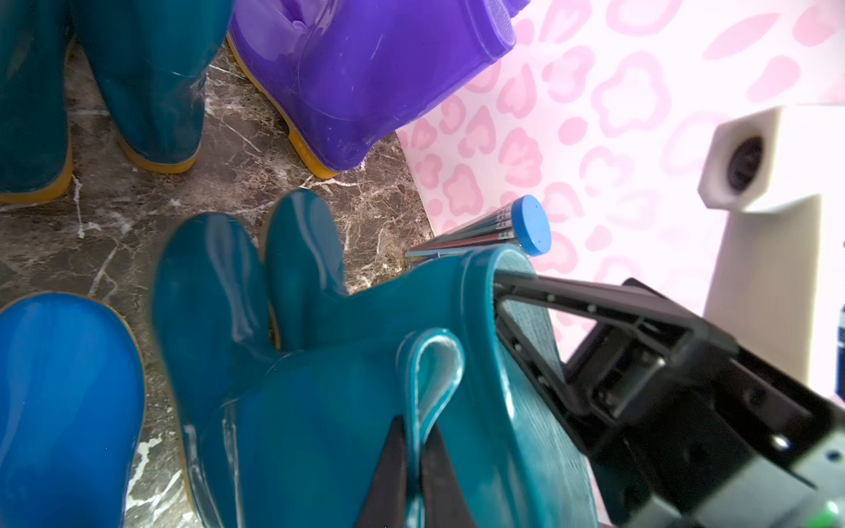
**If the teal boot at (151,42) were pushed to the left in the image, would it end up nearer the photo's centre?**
no

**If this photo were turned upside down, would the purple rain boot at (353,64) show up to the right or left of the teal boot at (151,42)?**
left

